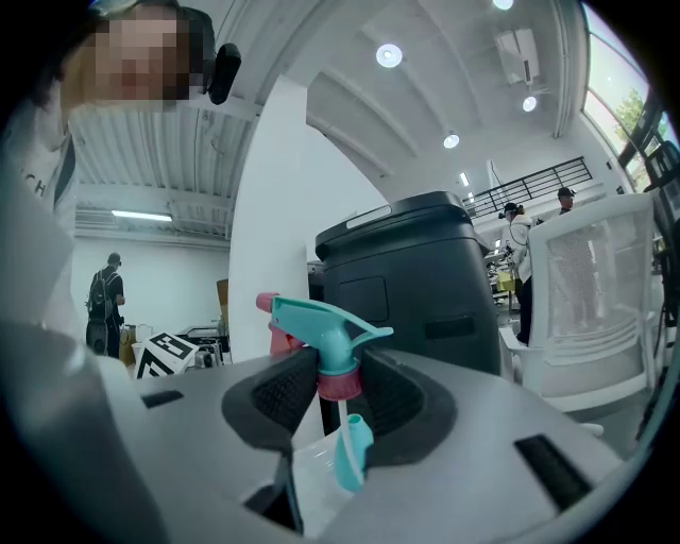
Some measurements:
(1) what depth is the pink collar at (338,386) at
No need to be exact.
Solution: 9 cm
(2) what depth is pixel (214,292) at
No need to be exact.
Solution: 284 cm
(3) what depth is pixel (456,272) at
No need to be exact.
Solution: 33 cm
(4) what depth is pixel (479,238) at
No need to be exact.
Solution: 37 cm
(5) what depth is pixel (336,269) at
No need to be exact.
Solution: 52 cm
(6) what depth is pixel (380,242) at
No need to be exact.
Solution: 44 cm
